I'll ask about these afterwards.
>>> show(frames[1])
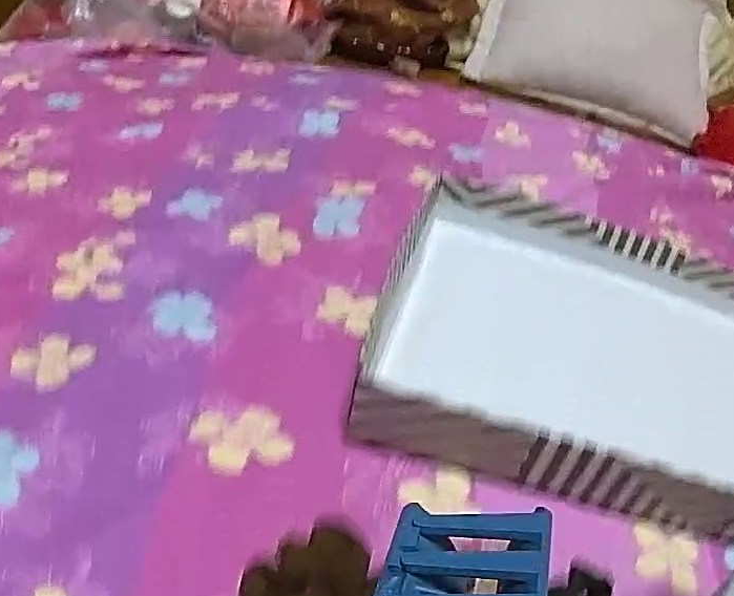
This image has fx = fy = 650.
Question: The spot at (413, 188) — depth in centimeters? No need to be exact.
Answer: 51

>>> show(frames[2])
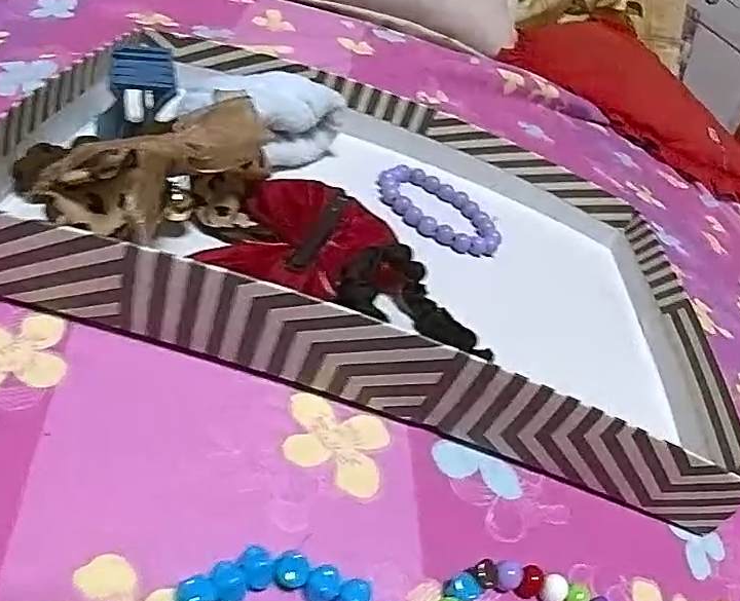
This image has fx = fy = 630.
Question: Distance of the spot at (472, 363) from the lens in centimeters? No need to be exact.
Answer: 19

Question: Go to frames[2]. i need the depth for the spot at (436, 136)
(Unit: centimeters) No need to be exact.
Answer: 38

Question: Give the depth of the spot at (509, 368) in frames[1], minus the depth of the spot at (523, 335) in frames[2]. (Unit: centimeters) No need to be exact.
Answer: 5

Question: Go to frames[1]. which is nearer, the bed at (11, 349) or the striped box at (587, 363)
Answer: bed

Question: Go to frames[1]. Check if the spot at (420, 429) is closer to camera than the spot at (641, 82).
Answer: Yes.

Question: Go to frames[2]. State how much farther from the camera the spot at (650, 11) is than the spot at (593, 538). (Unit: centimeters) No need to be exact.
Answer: 79

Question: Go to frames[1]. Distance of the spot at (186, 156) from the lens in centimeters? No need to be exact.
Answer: 51

